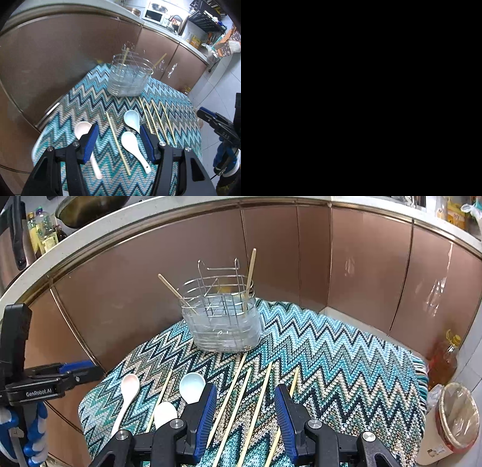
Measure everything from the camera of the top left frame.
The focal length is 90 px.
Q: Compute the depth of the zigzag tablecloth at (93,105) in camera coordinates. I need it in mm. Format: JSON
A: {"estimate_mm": 286}
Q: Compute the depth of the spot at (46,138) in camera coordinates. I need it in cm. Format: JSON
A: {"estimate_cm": 17.6}
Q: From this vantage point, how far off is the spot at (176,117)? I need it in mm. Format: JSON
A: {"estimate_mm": 338}
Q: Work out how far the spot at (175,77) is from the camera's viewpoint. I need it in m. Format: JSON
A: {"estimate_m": 0.972}
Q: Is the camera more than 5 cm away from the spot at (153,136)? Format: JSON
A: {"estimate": true}
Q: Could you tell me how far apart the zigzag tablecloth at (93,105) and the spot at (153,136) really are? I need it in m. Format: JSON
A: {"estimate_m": 0.230}
